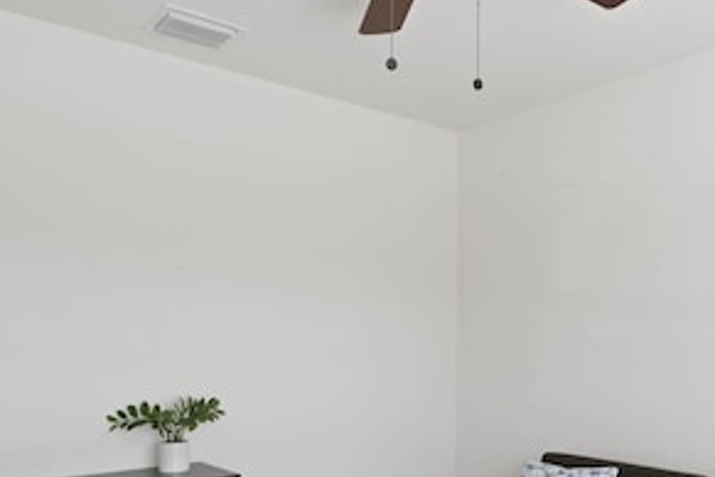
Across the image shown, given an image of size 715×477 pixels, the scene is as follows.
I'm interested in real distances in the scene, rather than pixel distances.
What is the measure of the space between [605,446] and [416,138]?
197 cm

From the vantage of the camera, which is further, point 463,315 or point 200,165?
point 463,315

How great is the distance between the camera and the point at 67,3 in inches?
118

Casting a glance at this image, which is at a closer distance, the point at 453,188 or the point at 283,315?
the point at 283,315

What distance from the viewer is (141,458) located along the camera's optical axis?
124 inches

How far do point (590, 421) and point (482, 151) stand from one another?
164 cm

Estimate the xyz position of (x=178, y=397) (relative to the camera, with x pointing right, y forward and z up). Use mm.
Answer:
(-762, 3270, -701)

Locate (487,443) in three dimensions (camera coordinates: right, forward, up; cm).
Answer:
(72, 389, -114)

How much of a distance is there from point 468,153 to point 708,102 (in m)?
1.52

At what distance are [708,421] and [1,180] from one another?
2924mm

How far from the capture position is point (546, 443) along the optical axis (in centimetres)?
352

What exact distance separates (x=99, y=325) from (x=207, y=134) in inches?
37.9

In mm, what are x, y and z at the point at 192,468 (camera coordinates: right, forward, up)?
(-682, 3125, -978)

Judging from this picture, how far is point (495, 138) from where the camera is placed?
406 cm

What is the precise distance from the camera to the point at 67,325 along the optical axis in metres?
3.08

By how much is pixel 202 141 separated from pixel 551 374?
1973 mm

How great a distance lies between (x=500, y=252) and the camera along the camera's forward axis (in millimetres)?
3946

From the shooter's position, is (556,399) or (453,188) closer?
(556,399)

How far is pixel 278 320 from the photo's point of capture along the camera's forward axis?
11.8 feet

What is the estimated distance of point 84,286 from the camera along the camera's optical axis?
10.3 feet

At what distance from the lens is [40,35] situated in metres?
3.15
